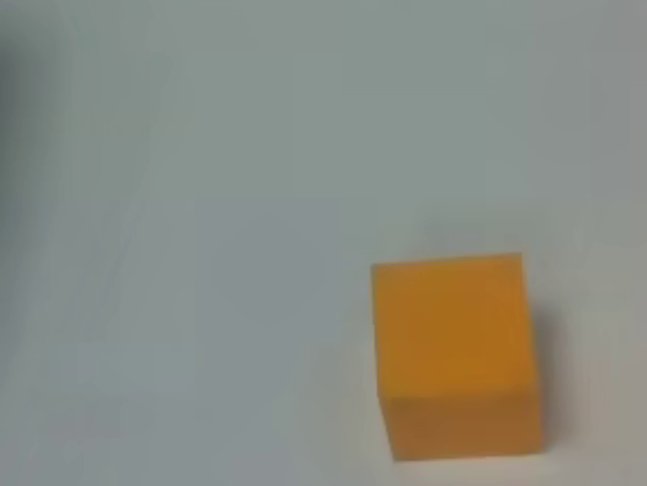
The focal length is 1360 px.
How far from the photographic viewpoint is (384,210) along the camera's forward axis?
16.84 inches

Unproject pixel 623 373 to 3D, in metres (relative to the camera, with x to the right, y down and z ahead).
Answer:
(0.081, 0.035, 0.386)

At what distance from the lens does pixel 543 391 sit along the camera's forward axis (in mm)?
386

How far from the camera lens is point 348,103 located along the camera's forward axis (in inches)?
17.86

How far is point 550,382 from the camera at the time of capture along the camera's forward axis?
0.387 metres

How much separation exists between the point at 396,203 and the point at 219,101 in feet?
0.250

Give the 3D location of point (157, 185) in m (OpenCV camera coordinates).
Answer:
(-0.054, -0.019, 0.446)

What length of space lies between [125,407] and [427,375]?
0.316 ft

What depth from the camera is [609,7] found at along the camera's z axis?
0.460 metres

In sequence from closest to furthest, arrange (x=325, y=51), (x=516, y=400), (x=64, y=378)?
(x=516, y=400) < (x=64, y=378) < (x=325, y=51)

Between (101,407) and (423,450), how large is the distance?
96mm

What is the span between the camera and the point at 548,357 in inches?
15.42

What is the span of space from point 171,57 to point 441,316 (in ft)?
0.537

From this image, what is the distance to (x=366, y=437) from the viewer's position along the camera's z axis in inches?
15.18

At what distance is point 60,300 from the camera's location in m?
0.426

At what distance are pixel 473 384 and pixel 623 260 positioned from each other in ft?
0.253

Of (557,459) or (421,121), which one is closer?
(557,459)

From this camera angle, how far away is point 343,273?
0.417 metres

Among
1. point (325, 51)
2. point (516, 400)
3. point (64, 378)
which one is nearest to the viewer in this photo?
point (516, 400)

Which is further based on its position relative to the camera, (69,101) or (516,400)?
(69,101)

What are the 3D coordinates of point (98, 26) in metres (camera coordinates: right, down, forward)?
(-0.082, -0.079, 0.492)

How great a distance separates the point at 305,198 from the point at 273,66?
58 mm

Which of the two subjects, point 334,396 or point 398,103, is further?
point 398,103
